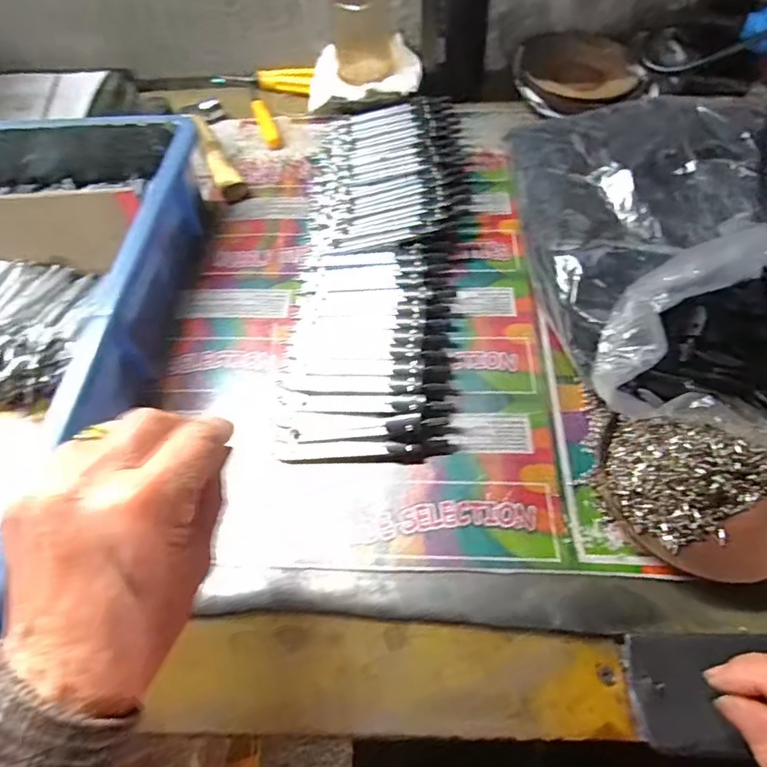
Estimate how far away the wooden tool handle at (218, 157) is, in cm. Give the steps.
Endpoints: (193, 116), (247, 199)
Actual size ≈ 9.6 cm
Size in the image = √((247 − 193)² + (199 − 116)²) = 99 px
Focal length ≈ 510 px
Distance = focal length × actual size ÷ size in the image = 510 × 9.6 ÷ 99 = 49.5 cm
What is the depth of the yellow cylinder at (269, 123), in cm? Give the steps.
Endpoints: (255, 97), (277, 149)
Actual size ≈ 5.9 cm
Size in the image = √((277 − 255)² + (149 − 97)²) = 56 px
Distance = focal length × actual size ÷ size in the image = 510 × 5.9 ÷ 56 = 53.7 cm
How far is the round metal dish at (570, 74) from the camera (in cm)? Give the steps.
Endpoints: (515, 87), (643, 70)
Actual size ≈ 13.3 cm
Size in the image = √((643 − 515)² + (87 − 70)²) = 129 px
Distance = focal length × actual size ÷ size in the image = 510 × 13.3 ÷ 129 = 52.6 cm
